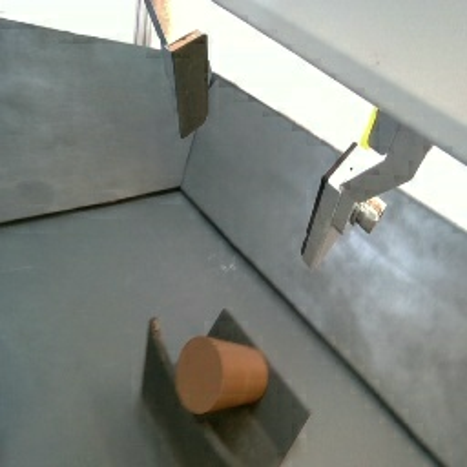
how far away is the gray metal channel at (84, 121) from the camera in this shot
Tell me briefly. The gray metal channel at (84, 121) sits about 439 millimeters away.
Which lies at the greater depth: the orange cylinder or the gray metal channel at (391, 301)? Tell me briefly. The gray metal channel sits farther back.
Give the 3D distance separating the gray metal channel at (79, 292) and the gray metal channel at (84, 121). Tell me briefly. approx 218 millimeters
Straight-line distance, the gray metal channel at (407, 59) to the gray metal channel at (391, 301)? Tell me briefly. I'd say 369 millimeters.
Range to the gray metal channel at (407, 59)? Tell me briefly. Approximately 59 millimeters.
